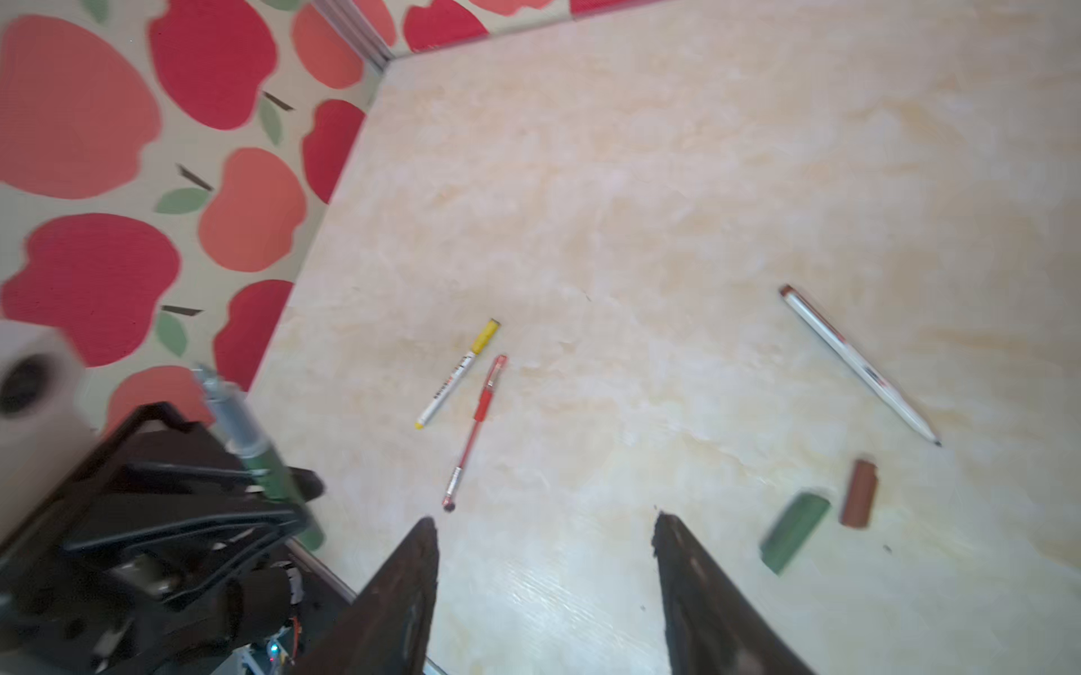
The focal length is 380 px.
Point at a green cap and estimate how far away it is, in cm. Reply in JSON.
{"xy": [795, 532], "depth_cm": 25.4}
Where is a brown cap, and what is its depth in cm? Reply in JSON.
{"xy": [859, 493], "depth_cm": 24.7}
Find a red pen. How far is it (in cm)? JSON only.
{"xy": [476, 426], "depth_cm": 39.4}
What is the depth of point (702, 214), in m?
0.357
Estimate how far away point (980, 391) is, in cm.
24.3
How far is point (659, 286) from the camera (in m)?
0.355
